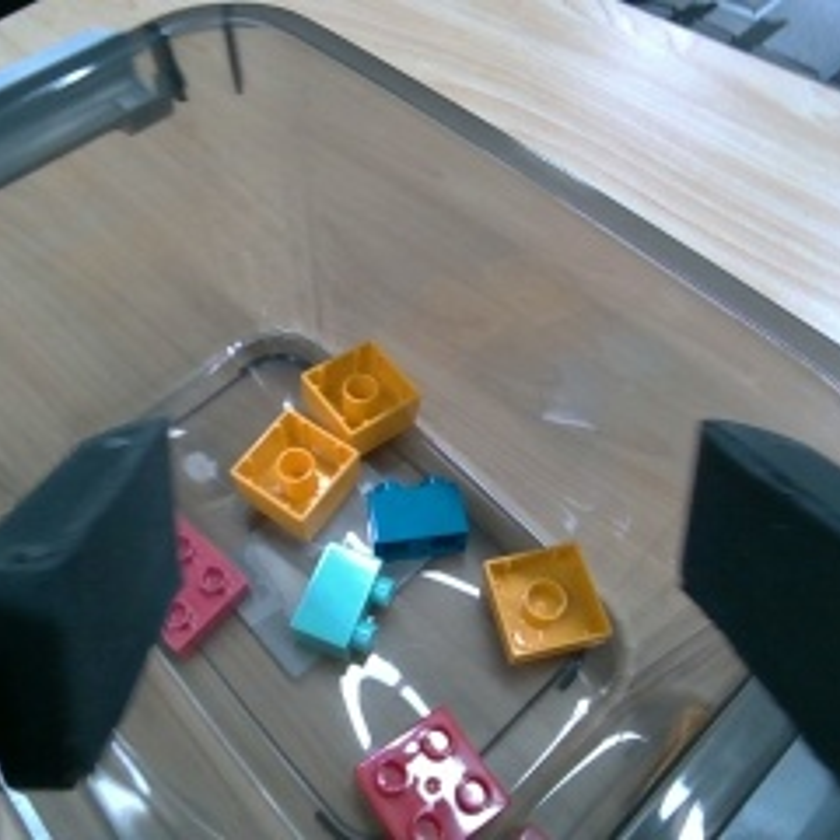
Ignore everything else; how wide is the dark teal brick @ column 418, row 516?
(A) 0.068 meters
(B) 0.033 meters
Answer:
B
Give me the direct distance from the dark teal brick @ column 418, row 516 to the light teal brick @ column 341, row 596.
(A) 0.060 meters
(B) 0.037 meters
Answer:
B
